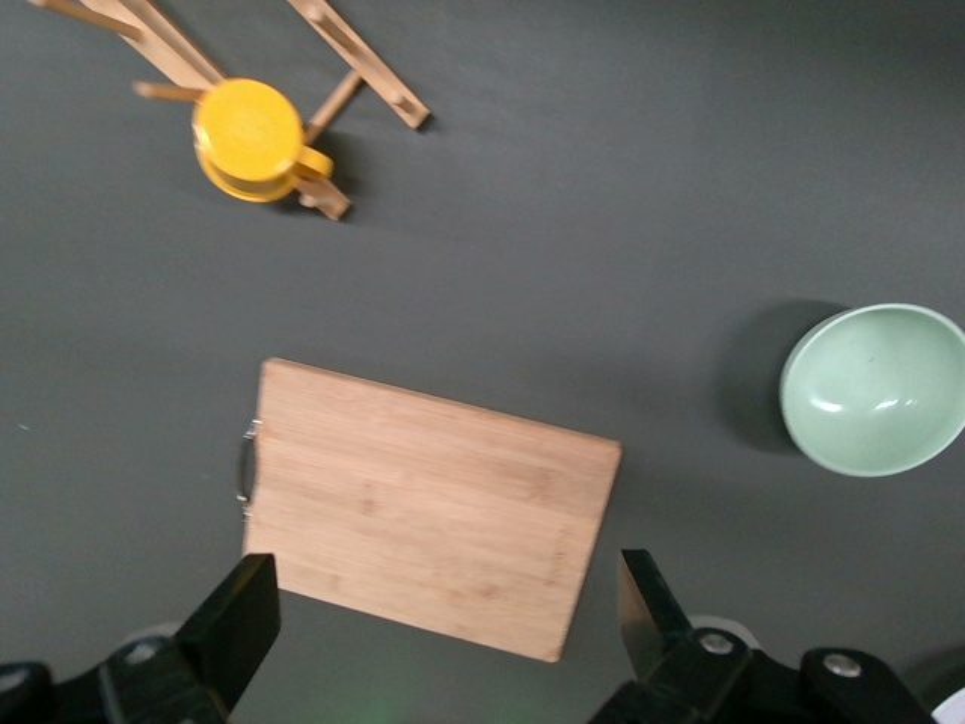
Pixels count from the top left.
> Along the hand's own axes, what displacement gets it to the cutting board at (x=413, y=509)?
6.0 centimetres left, 10.5 centimetres down, 38.1 centimetres forward
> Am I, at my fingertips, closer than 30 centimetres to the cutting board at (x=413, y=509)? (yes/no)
No
